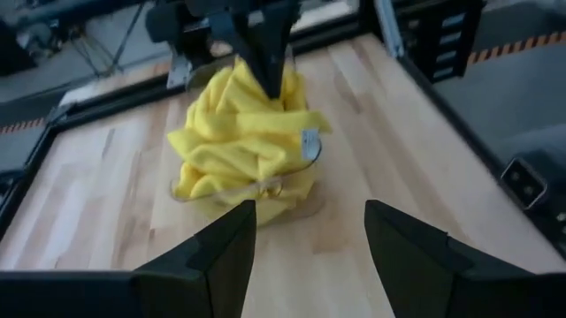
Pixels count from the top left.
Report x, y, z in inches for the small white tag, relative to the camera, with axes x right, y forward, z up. [1.1, 11.9, 0.9]
